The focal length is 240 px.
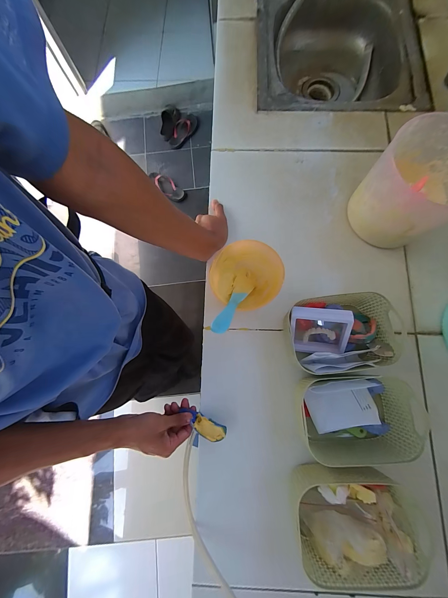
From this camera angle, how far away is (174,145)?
59.06 inches

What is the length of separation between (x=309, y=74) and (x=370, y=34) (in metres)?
0.174

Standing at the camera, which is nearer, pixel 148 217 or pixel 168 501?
pixel 148 217

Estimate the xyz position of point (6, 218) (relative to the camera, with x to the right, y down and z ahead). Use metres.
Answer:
(-0.145, -0.053, 0.158)

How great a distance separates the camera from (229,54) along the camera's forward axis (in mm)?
588

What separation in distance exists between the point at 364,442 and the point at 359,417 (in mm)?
56

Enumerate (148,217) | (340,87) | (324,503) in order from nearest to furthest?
1. (148,217)
2. (324,503)
3. (340,87)

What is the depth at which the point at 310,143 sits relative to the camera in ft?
1.739

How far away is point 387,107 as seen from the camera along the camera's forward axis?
0.550 meters

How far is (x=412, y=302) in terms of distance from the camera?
0.462 metres

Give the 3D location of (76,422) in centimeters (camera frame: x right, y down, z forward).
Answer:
(-22.9, 19.2, 37.1)

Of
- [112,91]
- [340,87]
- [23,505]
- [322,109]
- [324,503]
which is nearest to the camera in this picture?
[324,503]

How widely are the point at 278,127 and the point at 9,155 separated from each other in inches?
21.34

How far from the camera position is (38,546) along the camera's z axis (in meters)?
1.053

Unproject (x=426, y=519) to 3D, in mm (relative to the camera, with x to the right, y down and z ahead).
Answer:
(284, 310, 334)

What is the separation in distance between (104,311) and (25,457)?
0.219m

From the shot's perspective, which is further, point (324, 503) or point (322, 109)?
point (322, 109)

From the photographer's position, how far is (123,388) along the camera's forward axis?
559 mm

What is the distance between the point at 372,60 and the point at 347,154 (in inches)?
17.39

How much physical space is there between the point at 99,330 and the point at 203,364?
0.197 m

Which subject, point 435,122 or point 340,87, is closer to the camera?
point 435,122

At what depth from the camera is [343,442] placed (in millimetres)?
398

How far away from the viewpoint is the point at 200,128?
1444 millimetres
